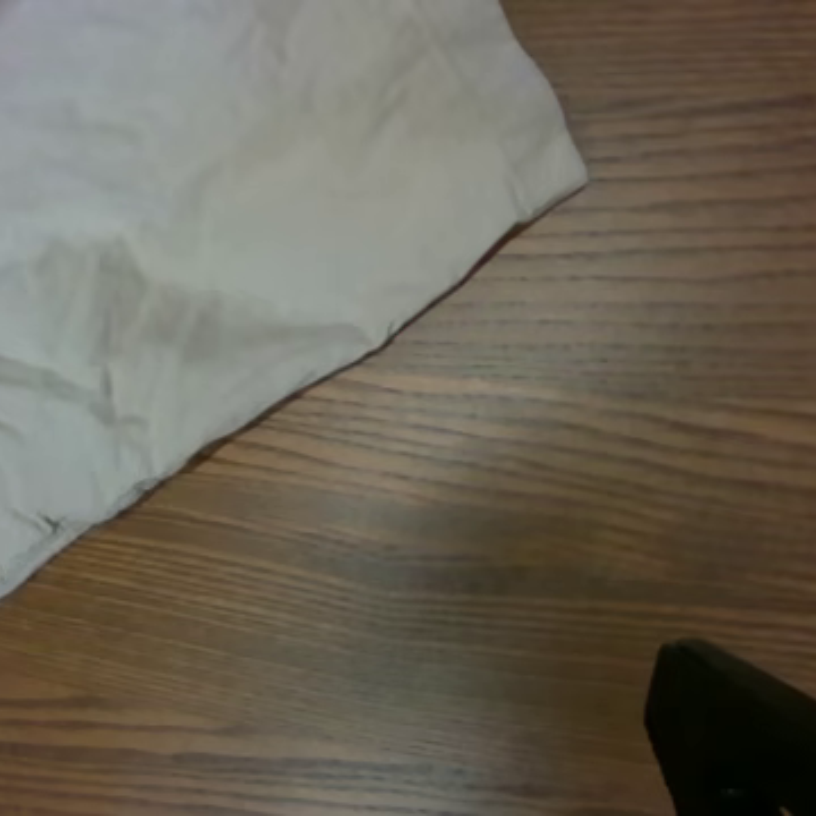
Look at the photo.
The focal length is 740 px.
Report the distance the shorts near (x=48, y=298) lies ahead of the fingertips along the gripper's heading.
[1] 10.9 in [2] 2.2 in [3] 6.4 in [4] 3.8 in
1
Is the shorts near (x=48, y=298) right of the gripper or left of it?
[1] left [2] right
1
